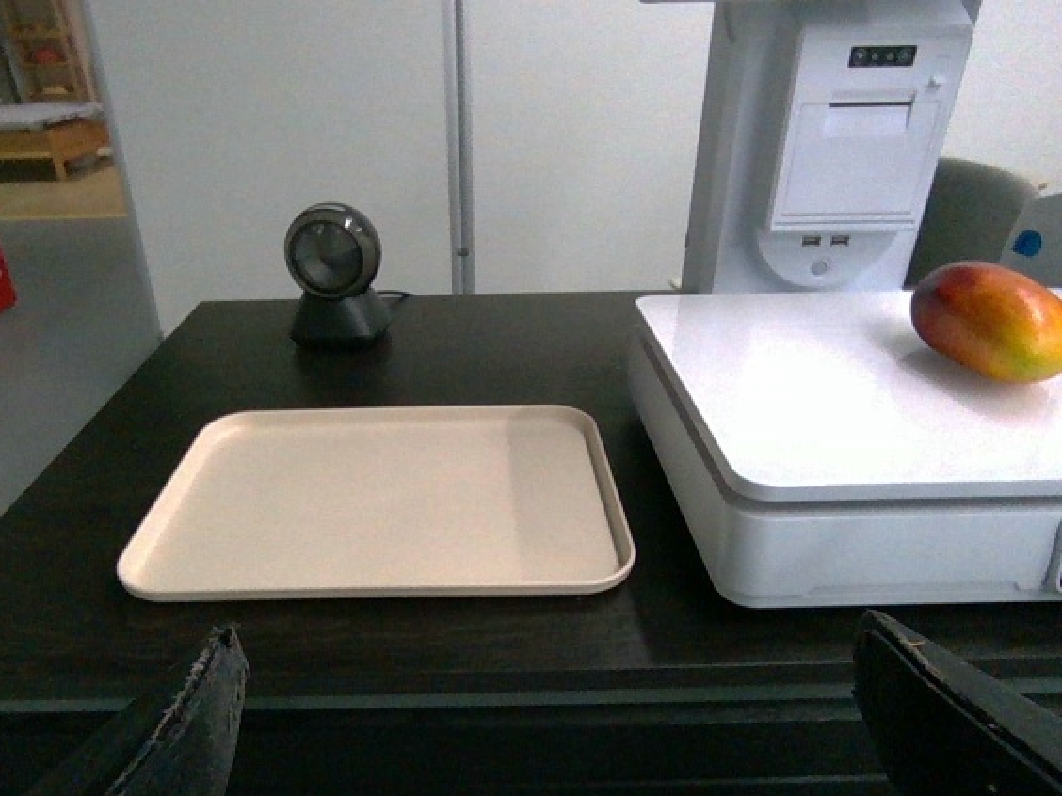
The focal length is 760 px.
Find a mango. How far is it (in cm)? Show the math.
Location: (987, 320)
Edges: (972, 370), (1012, 269)
Apparent span = √((1012 - 972)² + (370 - 269)²) = 109 px
True span ≈ 6.5 cm
Depth = focal length × true span / apparent span = 760 × 6.5 / 109 = 45.3 cm
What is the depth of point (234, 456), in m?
0.567
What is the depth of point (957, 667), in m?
0.083
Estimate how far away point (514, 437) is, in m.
0.573
